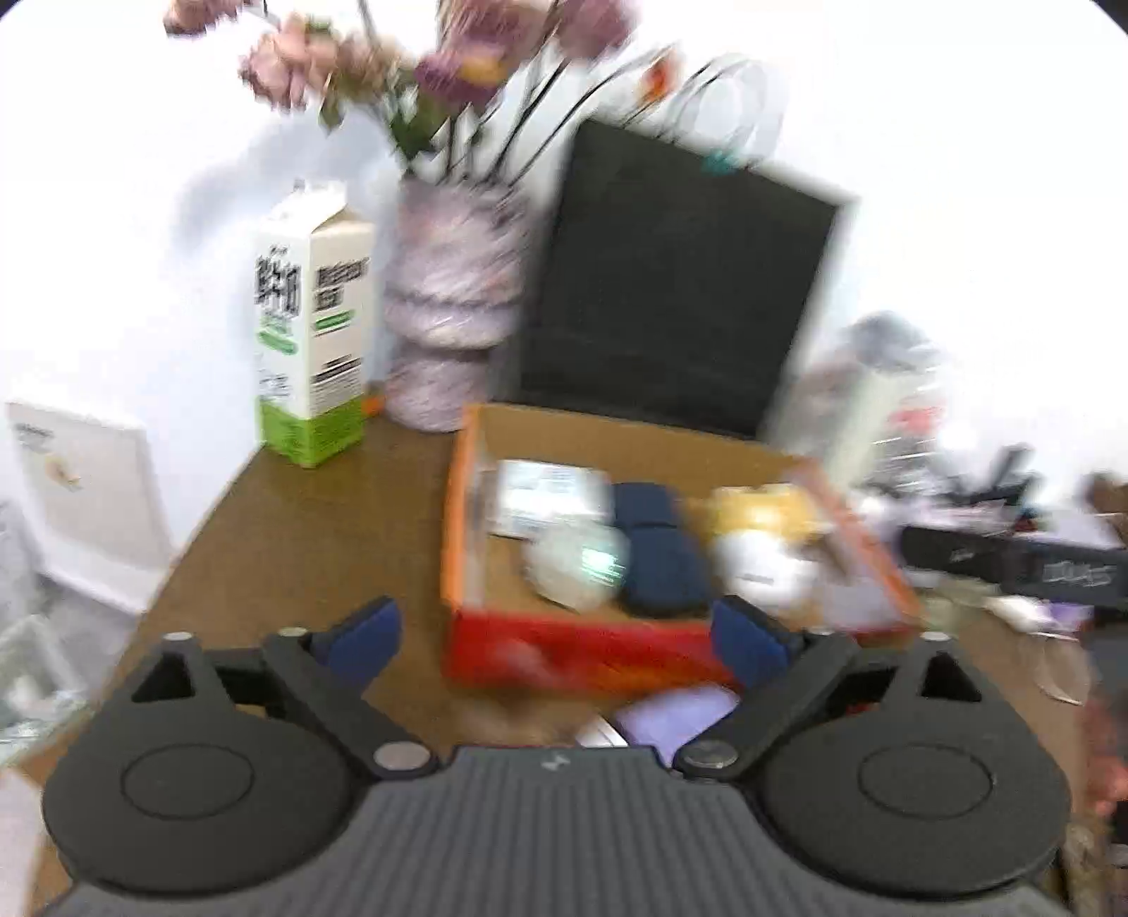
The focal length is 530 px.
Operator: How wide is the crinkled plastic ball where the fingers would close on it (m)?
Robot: 0.067
